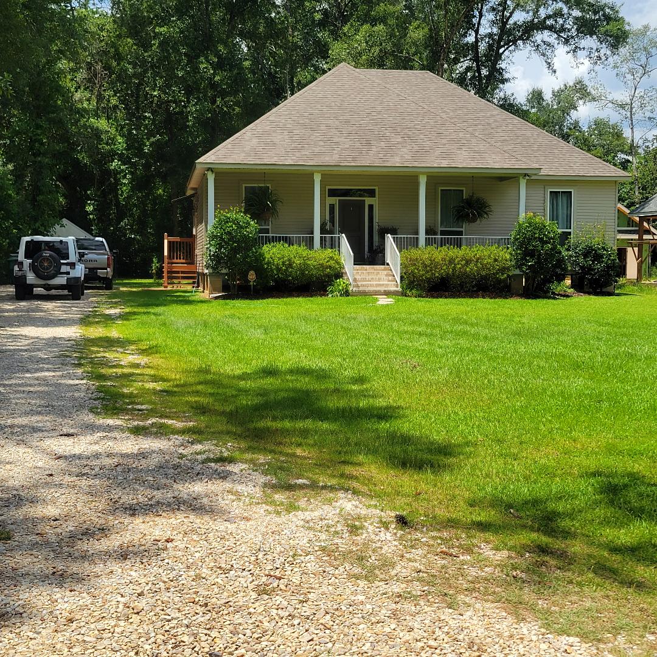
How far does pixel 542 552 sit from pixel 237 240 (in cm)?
1674

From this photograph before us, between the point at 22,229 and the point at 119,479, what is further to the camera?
the point at 22,229

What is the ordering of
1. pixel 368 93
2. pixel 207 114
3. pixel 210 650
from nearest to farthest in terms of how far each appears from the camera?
pixel 210 650, pixel 368 93, pixel 207 114

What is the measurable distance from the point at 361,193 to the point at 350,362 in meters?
15.9

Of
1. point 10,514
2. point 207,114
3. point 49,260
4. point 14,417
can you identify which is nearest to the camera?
point 10,514

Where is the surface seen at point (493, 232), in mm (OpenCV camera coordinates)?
(5801, -3399, 25375)

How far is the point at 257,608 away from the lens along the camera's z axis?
10.5 feet

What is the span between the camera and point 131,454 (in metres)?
5.49

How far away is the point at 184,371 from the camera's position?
9016 millimetres

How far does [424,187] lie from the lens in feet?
73.9

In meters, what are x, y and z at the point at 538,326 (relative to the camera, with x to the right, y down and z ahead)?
(3.87, -0.03, 13.29)

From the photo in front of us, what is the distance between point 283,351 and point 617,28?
33254mm

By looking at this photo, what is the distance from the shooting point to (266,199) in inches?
897

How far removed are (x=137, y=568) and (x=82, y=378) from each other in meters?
5.54

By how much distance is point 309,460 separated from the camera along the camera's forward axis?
5.43 meters

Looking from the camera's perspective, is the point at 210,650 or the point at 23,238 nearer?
the point at 210,650

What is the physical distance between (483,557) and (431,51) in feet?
120

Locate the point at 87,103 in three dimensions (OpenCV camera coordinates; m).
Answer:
(-12.04, -11.22, 35.94)

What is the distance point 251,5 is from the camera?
35156 millimetres

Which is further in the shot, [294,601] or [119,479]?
[119,479]

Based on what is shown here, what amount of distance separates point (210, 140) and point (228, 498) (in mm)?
33990

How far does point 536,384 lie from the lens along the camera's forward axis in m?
8.01

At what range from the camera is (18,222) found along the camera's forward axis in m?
28.0
